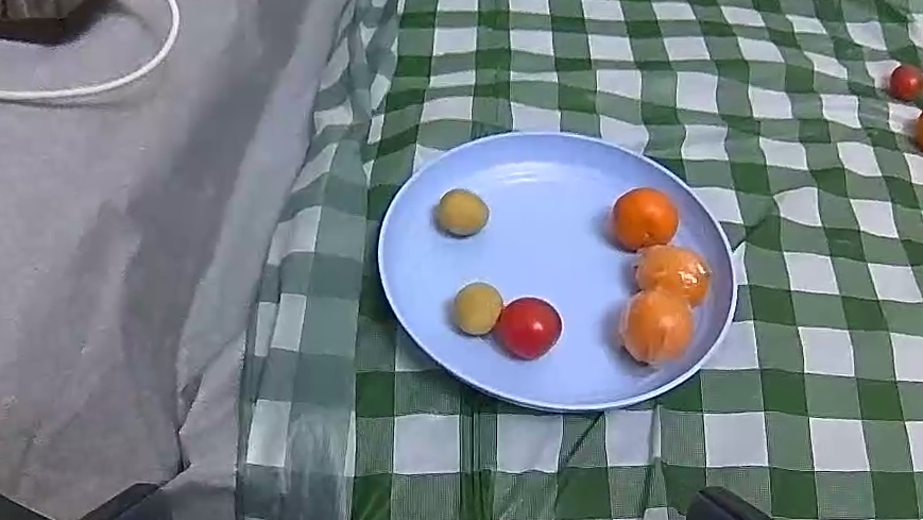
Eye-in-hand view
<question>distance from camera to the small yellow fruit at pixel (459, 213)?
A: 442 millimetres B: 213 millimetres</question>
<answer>A</answer>
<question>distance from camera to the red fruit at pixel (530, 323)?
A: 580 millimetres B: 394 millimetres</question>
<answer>B</answer>
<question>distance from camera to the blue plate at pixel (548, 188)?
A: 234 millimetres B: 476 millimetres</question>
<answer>B</answer>
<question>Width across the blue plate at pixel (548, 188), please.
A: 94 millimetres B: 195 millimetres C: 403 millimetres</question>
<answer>B</answer>
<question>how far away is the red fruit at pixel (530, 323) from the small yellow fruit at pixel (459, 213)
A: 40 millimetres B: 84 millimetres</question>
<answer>B</answer>
